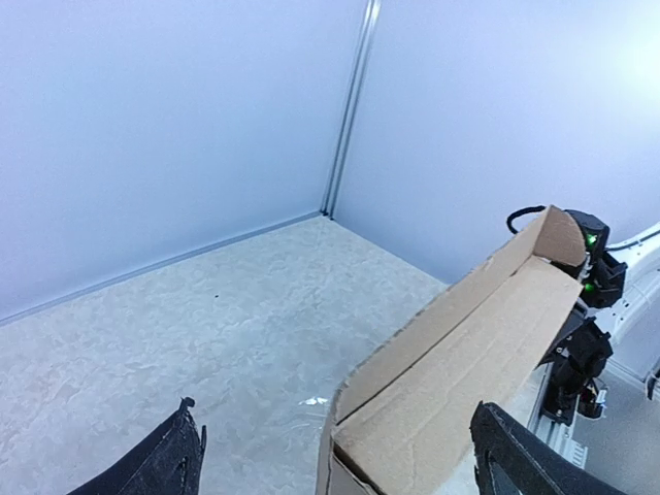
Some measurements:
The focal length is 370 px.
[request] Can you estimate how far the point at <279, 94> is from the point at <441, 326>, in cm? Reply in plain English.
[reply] The segment joining the point at <441, 326> and the point at <279, 94> has a length of 70.0 cm.
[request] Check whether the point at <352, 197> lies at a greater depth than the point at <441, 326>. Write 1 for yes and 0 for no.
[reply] 1
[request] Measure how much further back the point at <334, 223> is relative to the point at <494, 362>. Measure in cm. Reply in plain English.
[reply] The depth of the point at <334, 223> exceeds that of the point at <494, 362> by 81.0 cm.
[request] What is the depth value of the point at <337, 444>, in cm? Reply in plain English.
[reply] The z-distance from the camera to the point at <337, 444> is 15.9 cm.
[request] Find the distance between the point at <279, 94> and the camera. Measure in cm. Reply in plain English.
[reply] The z-distance from the camera to the point at <279, 94> is 75.8 cm.
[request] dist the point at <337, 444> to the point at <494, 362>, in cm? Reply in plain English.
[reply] As the crow flies, the point at <337, 444> to the point at <494, 362> is 10.9 cm.
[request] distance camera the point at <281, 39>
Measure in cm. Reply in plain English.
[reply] In this image, the depth of the point at <281, 39> is roughly 68.1 cm.
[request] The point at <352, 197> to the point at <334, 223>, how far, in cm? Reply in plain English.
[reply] The distance separating the point at <352, 197> and the point at <334, 223> is roughly 10.4 cm.
